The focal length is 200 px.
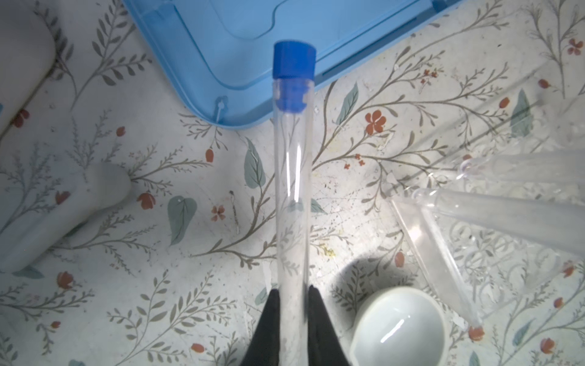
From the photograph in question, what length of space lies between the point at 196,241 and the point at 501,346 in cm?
24.0

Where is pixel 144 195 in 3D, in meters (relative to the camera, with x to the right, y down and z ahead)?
(-0.103, 0.008, 0.142)

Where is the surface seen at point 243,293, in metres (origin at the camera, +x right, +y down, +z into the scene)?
(-0.035, 0.074, 0.147)

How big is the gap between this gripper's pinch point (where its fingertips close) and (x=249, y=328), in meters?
0.078

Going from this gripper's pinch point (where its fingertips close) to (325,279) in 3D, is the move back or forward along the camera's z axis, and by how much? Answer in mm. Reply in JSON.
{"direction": "forward", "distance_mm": 55}

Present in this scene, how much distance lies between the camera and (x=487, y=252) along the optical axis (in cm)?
15.1

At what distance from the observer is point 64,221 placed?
129mm

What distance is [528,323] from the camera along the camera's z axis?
6.11 inches

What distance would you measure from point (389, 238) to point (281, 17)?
6.28 inches

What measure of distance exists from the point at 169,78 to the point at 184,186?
0.209 feet

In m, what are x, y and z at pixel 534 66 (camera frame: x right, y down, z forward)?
(0.172, -0.078, 0.146)

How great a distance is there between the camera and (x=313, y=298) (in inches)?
3.33

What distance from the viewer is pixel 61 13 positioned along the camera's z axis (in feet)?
0.443

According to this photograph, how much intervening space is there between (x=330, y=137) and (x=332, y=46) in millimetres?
55

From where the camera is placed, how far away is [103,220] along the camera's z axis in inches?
5.60

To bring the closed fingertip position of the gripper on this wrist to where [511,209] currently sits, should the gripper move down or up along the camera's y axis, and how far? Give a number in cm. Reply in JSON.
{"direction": "up", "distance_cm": 4.2}

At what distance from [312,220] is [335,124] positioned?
0.065 meters

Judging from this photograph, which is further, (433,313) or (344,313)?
(344,313)

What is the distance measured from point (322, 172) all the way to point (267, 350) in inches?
4.08

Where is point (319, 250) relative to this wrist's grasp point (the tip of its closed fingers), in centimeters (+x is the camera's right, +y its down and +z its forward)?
(2.0, -0.6, 5.4)

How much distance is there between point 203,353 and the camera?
0.487 ft

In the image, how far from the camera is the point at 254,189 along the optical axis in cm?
14.4

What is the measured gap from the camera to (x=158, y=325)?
14.7cm
